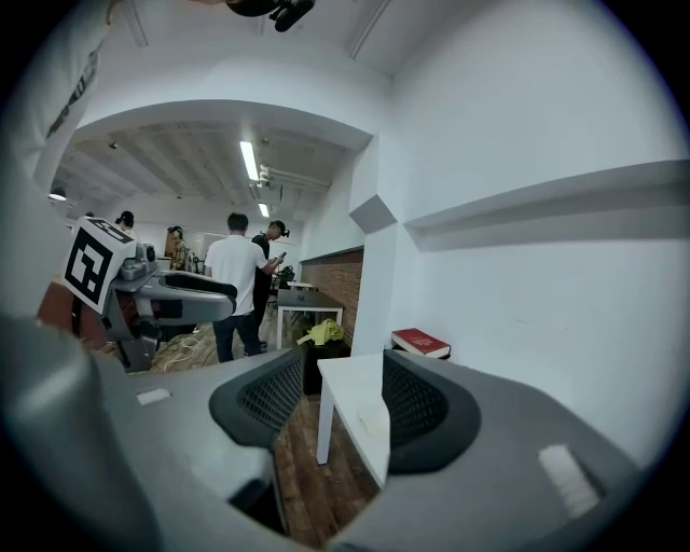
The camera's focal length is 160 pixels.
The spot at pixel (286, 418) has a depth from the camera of 0.08 meters.
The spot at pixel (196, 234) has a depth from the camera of 3.83 meters.
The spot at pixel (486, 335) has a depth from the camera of 0.51 meters.
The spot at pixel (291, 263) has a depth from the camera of 5.15 meters.
